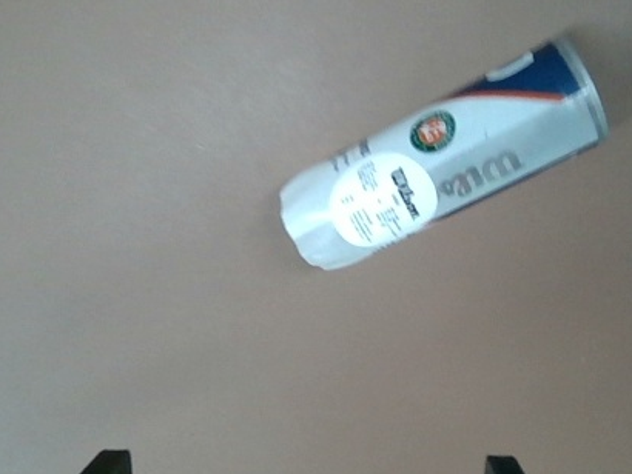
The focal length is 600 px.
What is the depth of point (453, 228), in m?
0.461
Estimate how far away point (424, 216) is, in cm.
39.3
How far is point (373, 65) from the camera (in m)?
0.427
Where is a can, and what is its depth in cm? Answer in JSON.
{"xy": [443, 177], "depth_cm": 37.7}
